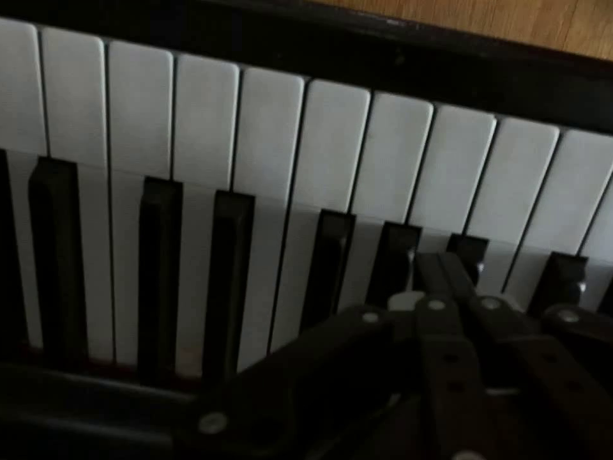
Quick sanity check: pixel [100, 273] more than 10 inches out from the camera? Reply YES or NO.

NO.

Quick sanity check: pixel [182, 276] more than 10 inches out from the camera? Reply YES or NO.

NO.

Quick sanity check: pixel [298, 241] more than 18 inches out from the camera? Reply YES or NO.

NO.

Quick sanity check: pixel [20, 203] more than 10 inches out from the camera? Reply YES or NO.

NO.

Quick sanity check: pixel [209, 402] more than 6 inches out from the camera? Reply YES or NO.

NO.

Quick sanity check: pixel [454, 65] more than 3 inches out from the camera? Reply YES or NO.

YES.

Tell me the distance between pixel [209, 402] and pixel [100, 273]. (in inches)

5.3 inches.

